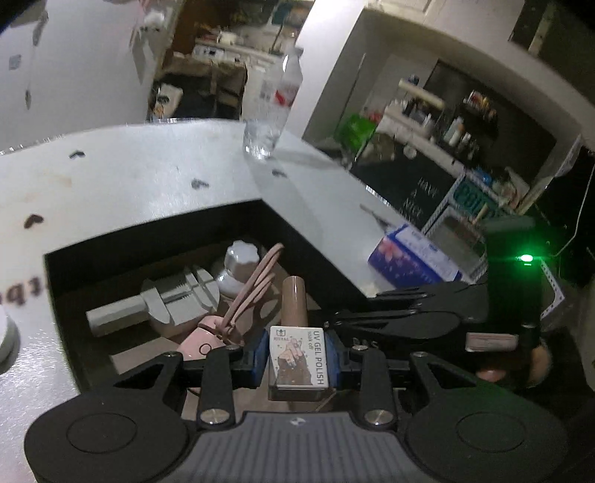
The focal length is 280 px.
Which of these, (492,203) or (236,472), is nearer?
(236,472)

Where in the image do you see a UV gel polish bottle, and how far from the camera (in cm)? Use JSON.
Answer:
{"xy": [298, 353], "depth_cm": 12.8}

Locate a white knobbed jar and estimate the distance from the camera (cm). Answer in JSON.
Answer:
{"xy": [238, 268], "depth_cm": 23.3}

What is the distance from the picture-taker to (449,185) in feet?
4.169

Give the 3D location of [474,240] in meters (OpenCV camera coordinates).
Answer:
(0.909, -0.154, 1.209)

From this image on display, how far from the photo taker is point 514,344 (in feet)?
0.384

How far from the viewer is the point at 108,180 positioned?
0.961ft

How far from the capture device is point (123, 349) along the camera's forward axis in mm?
171

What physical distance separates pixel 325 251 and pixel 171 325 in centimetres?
22.0

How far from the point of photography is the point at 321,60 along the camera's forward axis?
1.433 meters

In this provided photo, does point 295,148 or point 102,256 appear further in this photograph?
point 295,148

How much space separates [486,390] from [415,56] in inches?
87.22

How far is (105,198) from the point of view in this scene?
270mm

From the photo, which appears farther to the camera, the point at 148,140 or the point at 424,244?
the point at 148,140

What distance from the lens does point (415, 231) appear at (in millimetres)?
375

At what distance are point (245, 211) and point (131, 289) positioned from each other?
0.403ft

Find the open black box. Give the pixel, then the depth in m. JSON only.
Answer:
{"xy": [156, 230], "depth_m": 0.189}

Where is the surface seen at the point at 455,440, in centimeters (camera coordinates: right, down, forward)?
(3.5, 3.8, 4.6)

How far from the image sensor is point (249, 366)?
96 millimetres

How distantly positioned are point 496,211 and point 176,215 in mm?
1445
